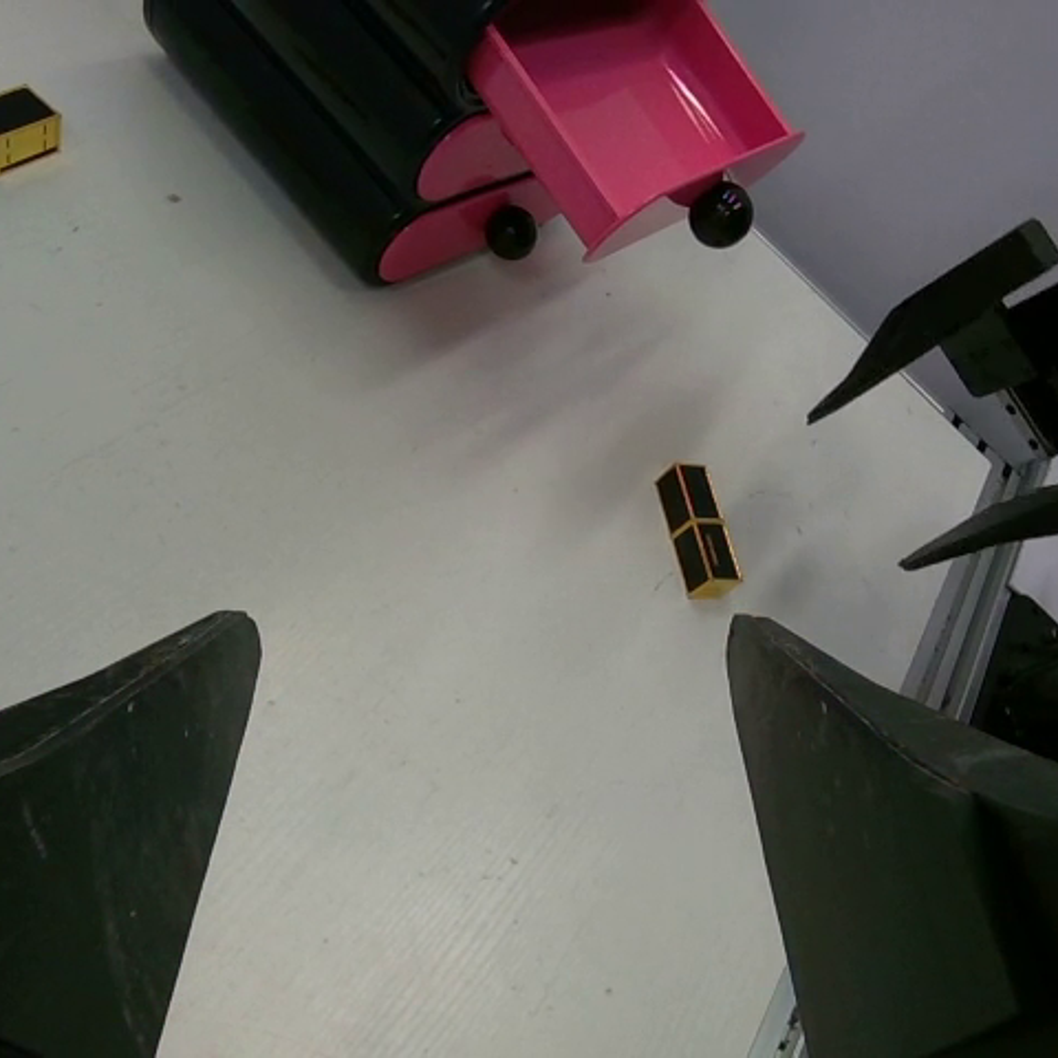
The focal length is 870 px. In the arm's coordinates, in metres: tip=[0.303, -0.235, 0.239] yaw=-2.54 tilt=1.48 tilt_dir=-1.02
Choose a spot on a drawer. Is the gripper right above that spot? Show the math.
Drawer: pixel (635, 111)
Spot straight below the gripper: (248, 879)
Offset right in the image ≈ 0.106 m
Offset up in the image ≈ 0.354 m
Image right, in the arm's axes = (cos(yaw), sin(yaw)) = (cos(-2.54), sin(-2.54)) = (-0.824, -0.566)
Image up, in the arm's axes = (-sin(yaw), cos(yaw)) = (0.566, -0.824)
Move = offset right × image right + offset up × image up = 0.106 × (-0.824, -0.566) + 0.354 × (0.566, -0.824) = (0.113, -0.352) m
New position = tip + move = (0.303, -0.235) + (0.113, -0.352) = (0.416, -0.587) m
Length of the move = √(0.113² + (-0.352)²) = 0.370 m
Lined up (within 0.02 m)? 0.370 ≥ 0.02, so no
